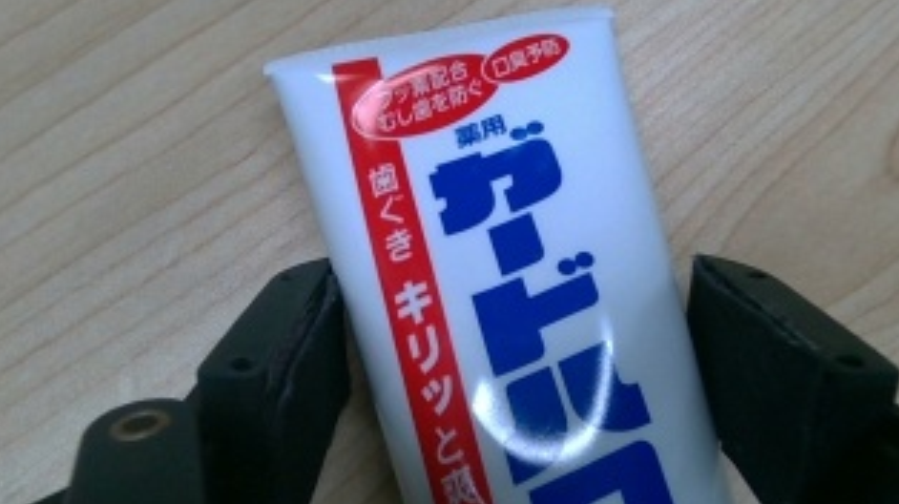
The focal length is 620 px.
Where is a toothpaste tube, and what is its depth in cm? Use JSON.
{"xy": [462, 124], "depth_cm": 9.8}
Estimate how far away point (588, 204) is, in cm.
9.8
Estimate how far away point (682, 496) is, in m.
0.078
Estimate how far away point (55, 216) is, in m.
0.111
